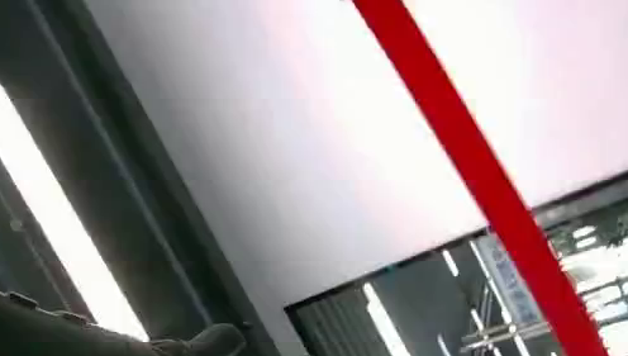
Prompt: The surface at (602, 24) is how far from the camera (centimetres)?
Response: 248.8 cm

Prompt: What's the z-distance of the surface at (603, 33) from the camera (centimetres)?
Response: 249.4 cm

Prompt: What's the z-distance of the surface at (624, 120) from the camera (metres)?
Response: 2.545 m

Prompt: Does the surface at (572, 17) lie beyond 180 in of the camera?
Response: no

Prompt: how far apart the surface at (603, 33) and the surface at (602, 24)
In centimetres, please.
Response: 3.9 cm

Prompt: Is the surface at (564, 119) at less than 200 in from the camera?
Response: yes

